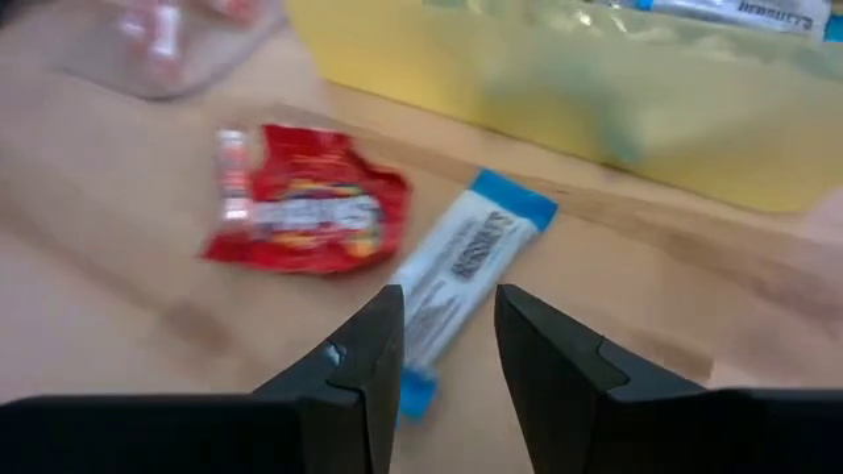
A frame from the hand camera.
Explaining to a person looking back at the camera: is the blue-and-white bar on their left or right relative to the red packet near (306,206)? left
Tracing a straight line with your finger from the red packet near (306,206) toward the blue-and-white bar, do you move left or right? right
